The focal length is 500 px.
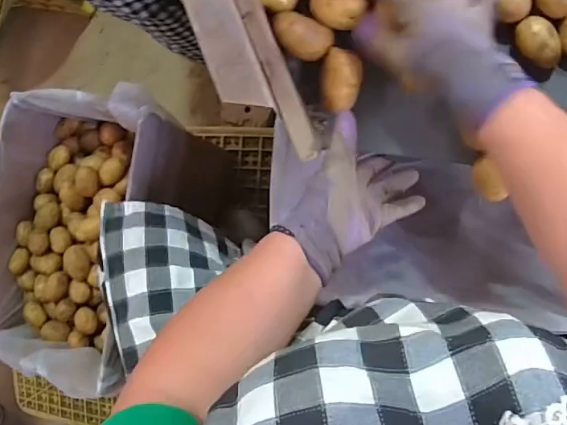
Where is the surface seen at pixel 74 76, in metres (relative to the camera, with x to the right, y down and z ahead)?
(-0.698, -0.462, 1.493)

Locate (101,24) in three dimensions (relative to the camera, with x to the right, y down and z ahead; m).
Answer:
(-0.619, -0.638, 1.495)

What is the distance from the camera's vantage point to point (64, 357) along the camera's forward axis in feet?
2.39

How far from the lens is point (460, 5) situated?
38.0 centimetres

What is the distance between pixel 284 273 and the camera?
1.232 feet

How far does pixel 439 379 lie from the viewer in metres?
0.24

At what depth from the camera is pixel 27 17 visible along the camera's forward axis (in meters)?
1.54

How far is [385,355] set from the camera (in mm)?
269

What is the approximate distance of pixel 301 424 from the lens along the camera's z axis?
0.727 ft

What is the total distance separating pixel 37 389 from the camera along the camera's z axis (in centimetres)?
114.1

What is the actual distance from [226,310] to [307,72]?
26.2 centimetres

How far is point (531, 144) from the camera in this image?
301mm

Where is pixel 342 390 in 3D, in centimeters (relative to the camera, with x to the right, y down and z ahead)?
(2.9, 9.0, 23.8)
